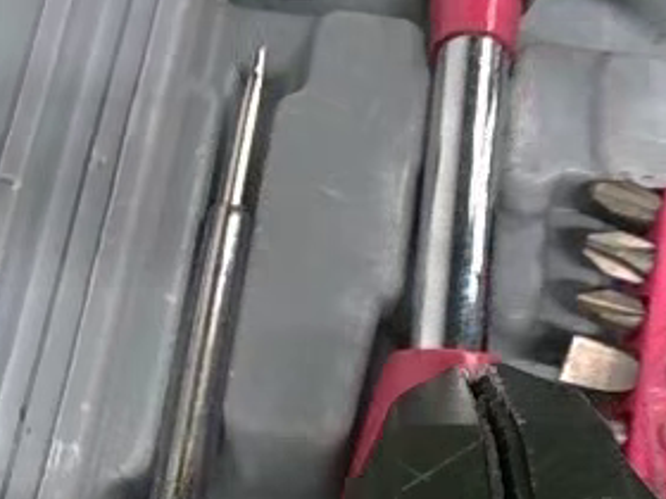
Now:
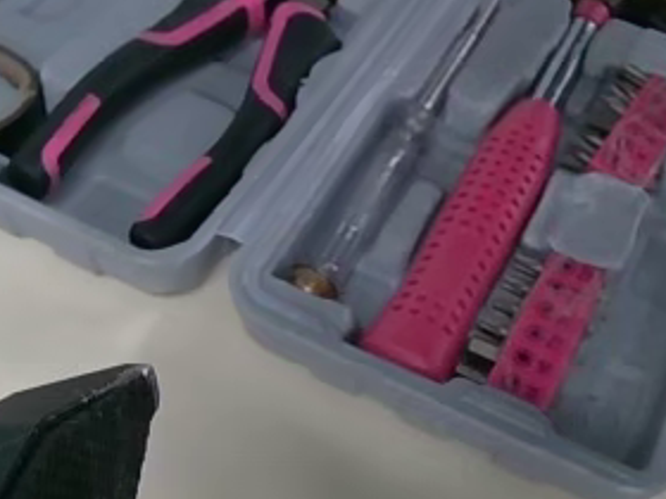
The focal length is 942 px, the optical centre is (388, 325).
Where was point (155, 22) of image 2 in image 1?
out of view
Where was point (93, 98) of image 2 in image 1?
out of view
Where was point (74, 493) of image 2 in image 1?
on the gripper
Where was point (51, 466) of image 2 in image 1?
on the gripper
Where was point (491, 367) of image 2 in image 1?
out of view
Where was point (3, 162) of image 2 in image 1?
out of view
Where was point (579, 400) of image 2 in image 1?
out of view
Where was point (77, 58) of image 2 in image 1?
out of view
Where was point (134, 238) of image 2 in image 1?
out of view
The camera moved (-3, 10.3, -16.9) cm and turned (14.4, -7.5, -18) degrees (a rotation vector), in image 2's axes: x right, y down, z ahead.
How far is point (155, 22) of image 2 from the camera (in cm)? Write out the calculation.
In image 1: out of view, so can't triangulate
Estimated depth ≈ 28.0 cm
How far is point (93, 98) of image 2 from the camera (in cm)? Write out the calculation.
In image 1: out of view, so can't triangulate
Estimated depth ≈ 25.4 cm
